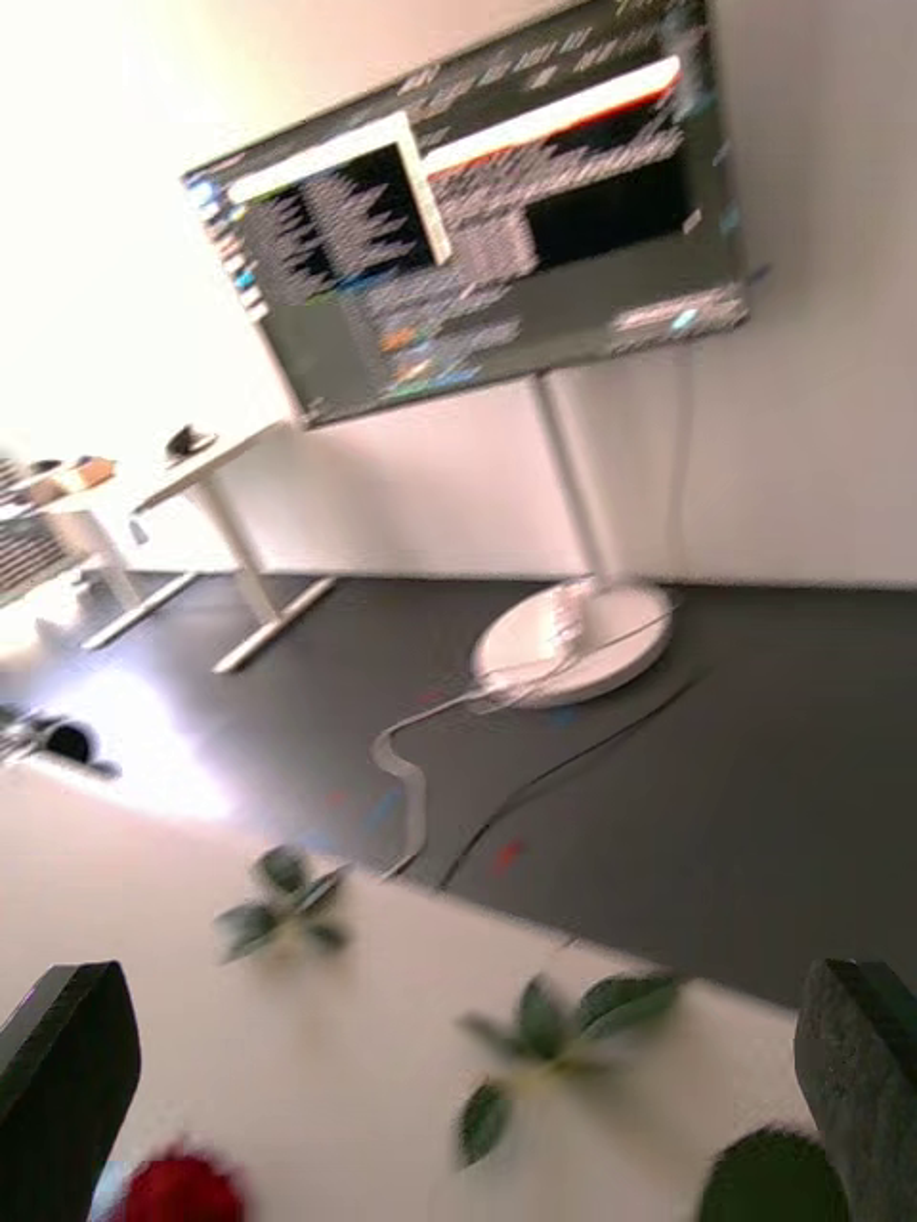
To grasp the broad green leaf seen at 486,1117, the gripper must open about one inch.
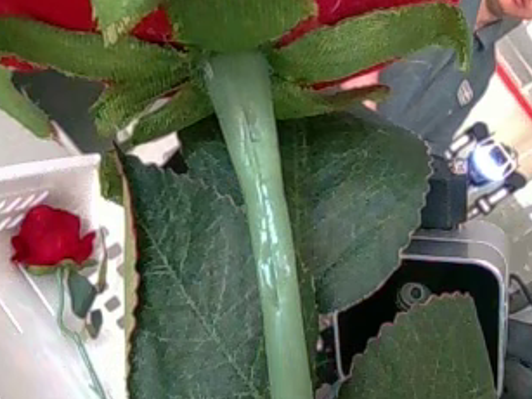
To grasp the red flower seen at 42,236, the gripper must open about three inches.
